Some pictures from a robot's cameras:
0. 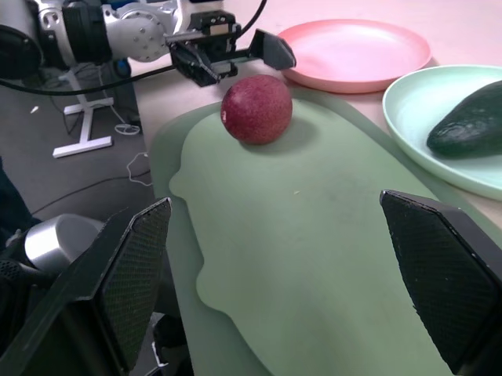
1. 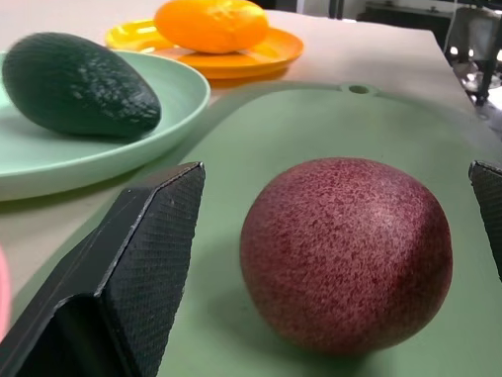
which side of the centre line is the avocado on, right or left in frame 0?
right
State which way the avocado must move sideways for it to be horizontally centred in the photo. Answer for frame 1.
right
